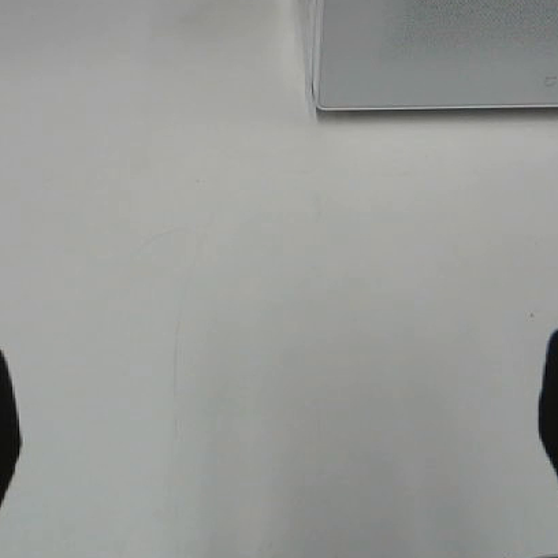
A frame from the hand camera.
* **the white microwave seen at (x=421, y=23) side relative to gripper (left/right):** Right.
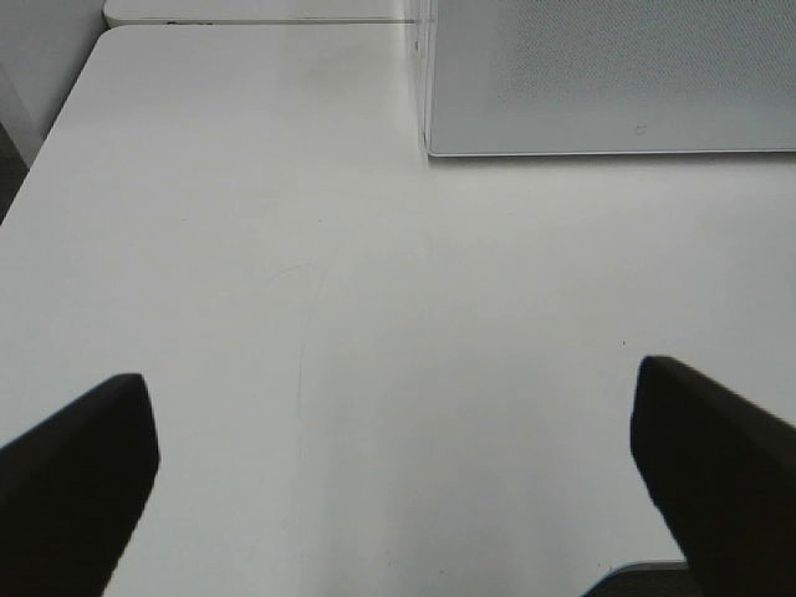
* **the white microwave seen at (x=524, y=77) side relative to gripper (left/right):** Right.
